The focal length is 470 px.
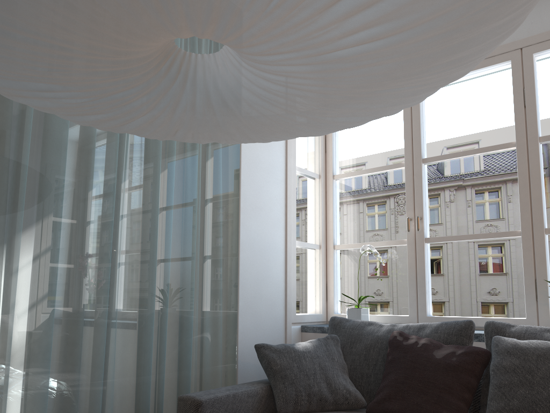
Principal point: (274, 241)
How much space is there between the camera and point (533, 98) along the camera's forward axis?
109 inches

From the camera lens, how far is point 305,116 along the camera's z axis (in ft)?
4.10

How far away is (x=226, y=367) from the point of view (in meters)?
2.65

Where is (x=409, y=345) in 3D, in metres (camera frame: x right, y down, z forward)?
(0.65, 0.50, 2.31)

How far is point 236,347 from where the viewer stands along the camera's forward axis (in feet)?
8.95

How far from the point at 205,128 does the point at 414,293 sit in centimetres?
217

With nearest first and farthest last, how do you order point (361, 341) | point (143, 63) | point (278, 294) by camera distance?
point (143, 63)
point (361, 341)
point (278, 294)

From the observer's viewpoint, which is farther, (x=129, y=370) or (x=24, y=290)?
(x=129, y=370)

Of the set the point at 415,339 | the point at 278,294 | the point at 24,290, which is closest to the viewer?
the point at 24,290

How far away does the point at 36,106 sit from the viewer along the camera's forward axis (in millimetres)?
1247

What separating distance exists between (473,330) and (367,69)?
1.71 m

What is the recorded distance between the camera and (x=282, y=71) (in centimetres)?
101

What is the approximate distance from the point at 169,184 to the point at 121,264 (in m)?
0.50

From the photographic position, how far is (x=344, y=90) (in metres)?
1.08

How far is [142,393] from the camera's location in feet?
7.26

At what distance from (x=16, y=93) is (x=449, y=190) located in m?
62.2

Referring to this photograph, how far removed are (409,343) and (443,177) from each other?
61243mm

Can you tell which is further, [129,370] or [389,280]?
[389,280]

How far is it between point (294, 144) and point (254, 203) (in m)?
0.64

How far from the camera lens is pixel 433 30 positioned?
0.89 m

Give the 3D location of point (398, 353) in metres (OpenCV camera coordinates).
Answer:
(0.60, 0.54, 2.32)

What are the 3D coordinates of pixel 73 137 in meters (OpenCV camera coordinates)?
(-0.86, -0.45, 2.04)
